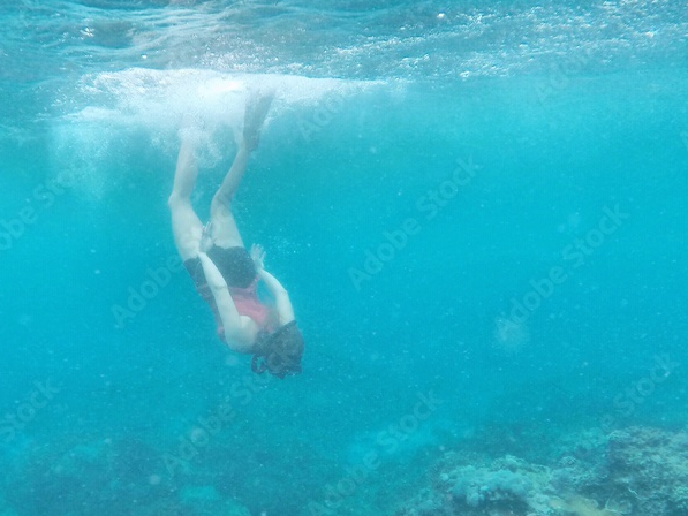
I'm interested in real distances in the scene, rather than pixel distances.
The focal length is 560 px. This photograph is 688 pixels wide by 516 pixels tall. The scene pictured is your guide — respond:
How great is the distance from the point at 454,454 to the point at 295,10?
39.1 feet

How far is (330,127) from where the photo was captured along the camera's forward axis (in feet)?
98.8

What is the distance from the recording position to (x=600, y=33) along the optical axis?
19126mm

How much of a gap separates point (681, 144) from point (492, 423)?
54198 mm

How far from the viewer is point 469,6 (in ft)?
49.2

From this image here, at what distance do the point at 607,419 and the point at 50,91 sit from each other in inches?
835

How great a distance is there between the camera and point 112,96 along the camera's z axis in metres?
19.6

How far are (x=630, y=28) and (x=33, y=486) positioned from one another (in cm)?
2278

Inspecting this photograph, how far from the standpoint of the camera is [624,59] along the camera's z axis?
23226 mm

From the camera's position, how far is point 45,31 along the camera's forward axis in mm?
13093

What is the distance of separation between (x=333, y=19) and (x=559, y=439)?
13117 millimetres

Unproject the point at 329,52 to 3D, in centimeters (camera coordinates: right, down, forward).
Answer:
(-55, -605, 1730)

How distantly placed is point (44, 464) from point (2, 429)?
559 cm

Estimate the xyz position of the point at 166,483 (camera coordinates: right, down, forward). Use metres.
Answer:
(-5.21, 6.60, 15.35)

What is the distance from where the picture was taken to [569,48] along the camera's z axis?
2056cm

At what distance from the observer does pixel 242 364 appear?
26.2 m

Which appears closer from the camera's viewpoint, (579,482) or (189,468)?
(579,482)

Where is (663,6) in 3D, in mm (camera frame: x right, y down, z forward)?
(8537, -6736, 16915)

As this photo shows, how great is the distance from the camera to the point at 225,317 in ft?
28.4

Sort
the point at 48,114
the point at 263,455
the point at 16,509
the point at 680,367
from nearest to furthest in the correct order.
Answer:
1. the point at 16,509
2. the point at 263,455
3. the point at 48,114
4. the point at 680,367

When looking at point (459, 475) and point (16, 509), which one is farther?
point (16, 509)

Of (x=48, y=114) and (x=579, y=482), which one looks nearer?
(x=579, y=482)

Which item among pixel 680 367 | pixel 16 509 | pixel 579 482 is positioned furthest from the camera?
pixel 680 367
